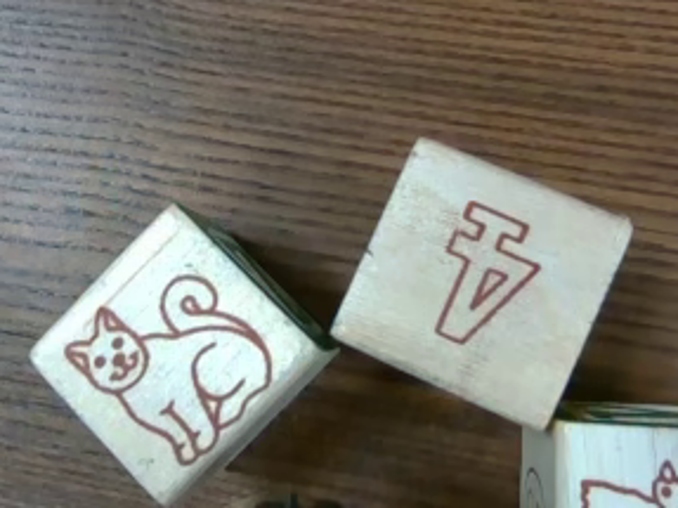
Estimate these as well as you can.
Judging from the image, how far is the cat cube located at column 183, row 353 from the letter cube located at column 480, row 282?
The estimated distance from the letter cube located at column 480, row 282 to the cat cube located at column 183, row 353 is 4.1 cm.

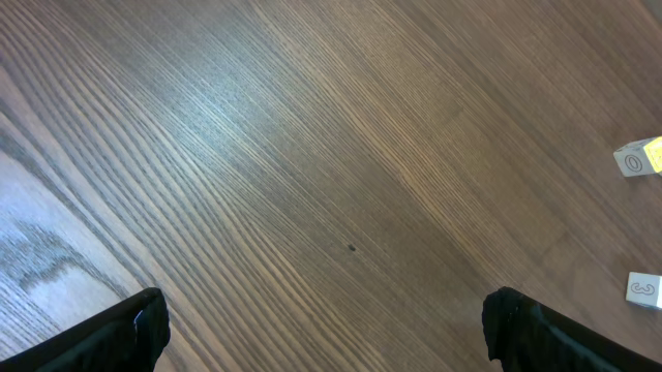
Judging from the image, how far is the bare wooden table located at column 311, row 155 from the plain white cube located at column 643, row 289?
The estimated distance from the plain white cube located at column 643, row 289 to the bare wooden table located at column 311, row 155 is 35.6 cm.

